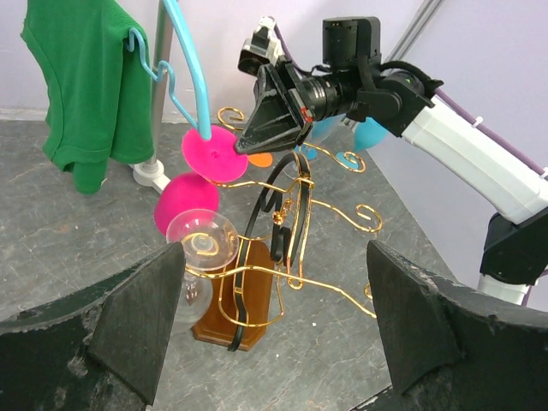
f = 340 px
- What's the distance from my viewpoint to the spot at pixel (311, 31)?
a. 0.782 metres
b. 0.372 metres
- a
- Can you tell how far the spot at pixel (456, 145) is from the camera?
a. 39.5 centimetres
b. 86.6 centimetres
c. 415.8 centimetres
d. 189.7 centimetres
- a
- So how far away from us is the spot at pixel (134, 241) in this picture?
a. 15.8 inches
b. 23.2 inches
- b
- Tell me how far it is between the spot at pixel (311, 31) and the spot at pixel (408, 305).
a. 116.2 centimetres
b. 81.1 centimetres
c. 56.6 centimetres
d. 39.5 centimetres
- b
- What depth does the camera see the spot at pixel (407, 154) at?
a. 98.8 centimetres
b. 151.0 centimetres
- a
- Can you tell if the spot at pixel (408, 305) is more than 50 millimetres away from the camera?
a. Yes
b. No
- a
